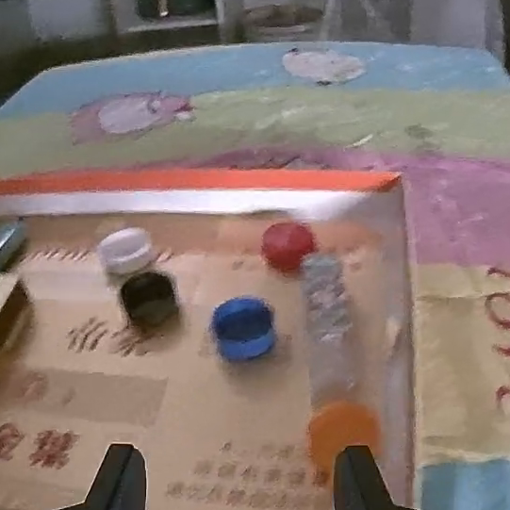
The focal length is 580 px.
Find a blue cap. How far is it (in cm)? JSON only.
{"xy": [246, 320], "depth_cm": 27.6}
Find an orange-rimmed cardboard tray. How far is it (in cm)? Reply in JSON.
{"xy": [241, 499], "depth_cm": 22.8}
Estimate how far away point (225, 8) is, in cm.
158.7
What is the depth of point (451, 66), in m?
0.531
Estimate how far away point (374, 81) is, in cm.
51.1
